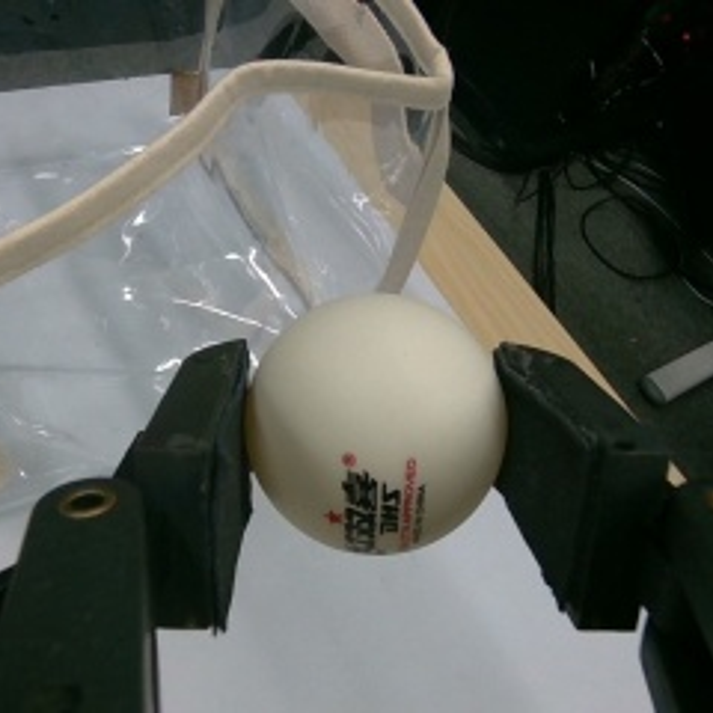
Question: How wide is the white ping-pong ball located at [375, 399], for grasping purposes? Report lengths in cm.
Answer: approximately 3.5cm

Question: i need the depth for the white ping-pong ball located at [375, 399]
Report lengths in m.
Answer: approximately 0.083m

